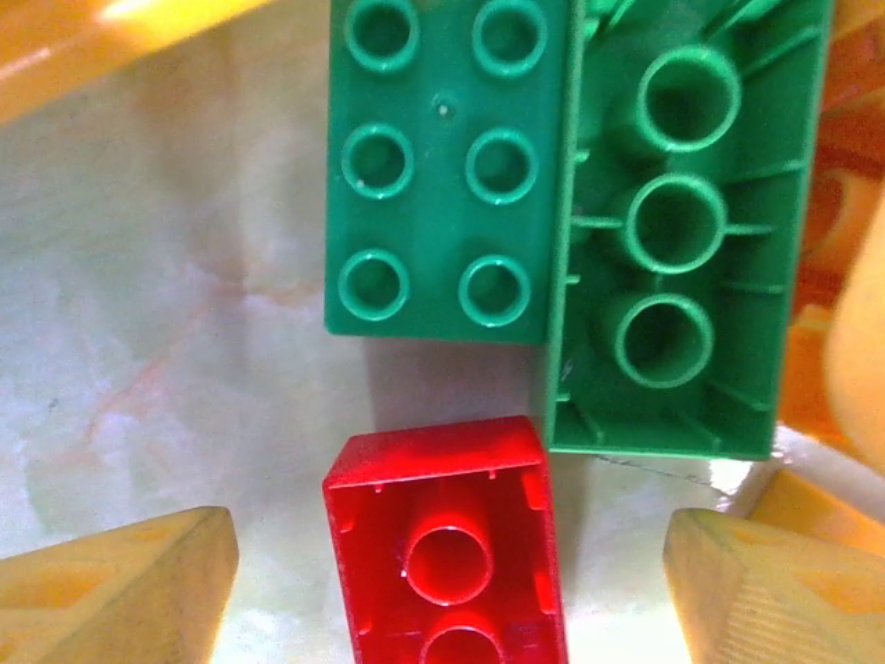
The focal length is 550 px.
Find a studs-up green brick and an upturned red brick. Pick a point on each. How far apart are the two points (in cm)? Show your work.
Studs-up green brick: at (443, 166), depth ≈ 7.2 cm
Upturned red brick: at (450, 554), depth ≈ 8.5 cm
Gap across the image ≈ 5.7 cm
Depth gap = 8.5 - 7.2 = 1.3 cm
Distance = √(gap across the image² + depth gap²) = √(5.7² + 1.3²) = 5.8 cm
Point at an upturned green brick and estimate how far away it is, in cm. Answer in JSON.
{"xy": [678, 235], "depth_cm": 7.7}
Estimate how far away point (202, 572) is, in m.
0.084
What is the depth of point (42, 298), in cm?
9.8
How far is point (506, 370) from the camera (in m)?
0.097
